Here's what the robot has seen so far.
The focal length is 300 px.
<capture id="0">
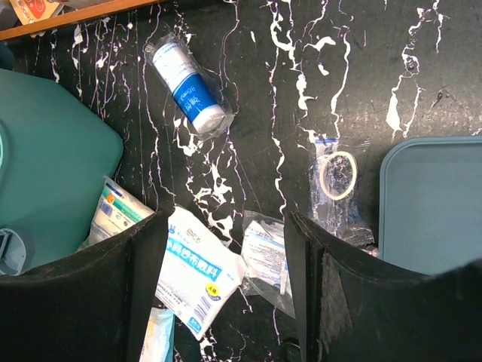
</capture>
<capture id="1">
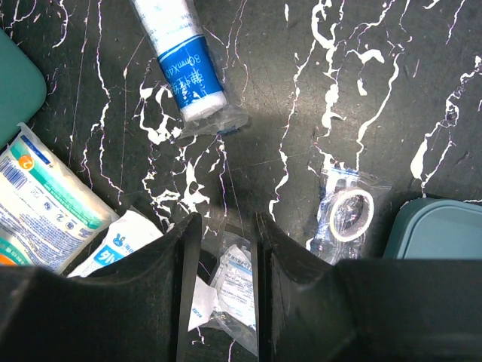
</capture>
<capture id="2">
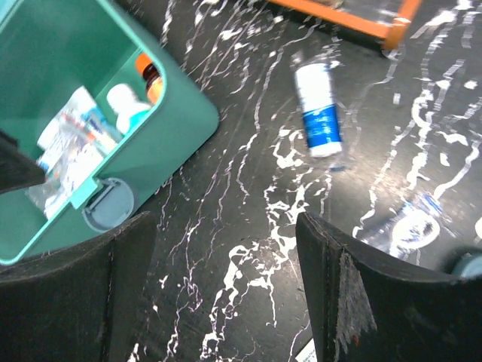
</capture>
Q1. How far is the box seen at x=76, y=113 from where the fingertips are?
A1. The fingertips are 27 cm from the box seen at x=76, y=113.

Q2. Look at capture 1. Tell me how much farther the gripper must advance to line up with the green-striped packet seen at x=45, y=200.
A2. It's 4 cm.

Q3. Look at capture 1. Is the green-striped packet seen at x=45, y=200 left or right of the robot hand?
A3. My answer: left.

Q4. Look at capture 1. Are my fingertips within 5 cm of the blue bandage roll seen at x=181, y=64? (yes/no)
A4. no

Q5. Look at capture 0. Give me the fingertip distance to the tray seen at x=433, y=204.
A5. 16 cm in a straight line.

